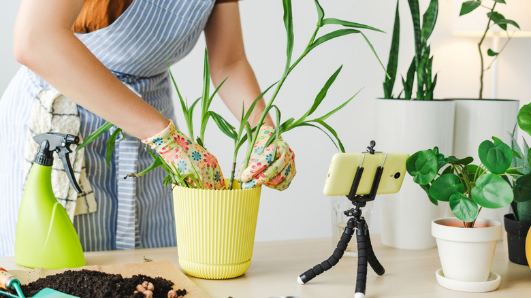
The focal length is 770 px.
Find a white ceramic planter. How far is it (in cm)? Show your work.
Pixel: (410, 139)
Endpoints: (405, 248), (416, 101)
Size in the image = √((416 − 405)² + (248 − 101)²) = 147 px
Physical size ≈ 31.6 cm
Distance from the camera = focal length × physical size / size in the image = 770 × 31.6 / 147 = 165.5 cm
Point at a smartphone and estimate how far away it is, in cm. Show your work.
Pixel: (369, 167)
Endpoints: (326, 177), (405, 167)
Size in the image = √((405 − 326)² + (177 − 167)²) = 80 px
Physical size ≈ 13.5 cm
Distance from the camera = focal length × physical size / size in the image = 770 × 13.5 / 80 = 129.9 cm
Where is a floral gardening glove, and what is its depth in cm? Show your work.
Pixel: (187, 157)
Endpoints: (156, 134), (224, 184)
Size in the image = √((224 − 156)² + (184 − 134)²) = 84 px
Physical size ≈ 15.2 cm
Distance from the camera = focal length × physical size / size in the image = 770 × 15.2 / 84 = 139.3 cm
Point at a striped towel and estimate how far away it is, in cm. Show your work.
Pixel: (59, 122)
Endpoints: (43, 90), (78, 213)
Size in the image = √((78 − 43)² + (213 − 90)²) = 128 px
Physical size ≈ 27.5 cm
Distance from the camera = focal length × physical size / size in the image = 770 × 27.5 / 128 = 165.4 cm
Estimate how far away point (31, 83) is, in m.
1.729
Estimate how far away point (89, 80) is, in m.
1.390
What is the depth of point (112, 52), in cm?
170.8
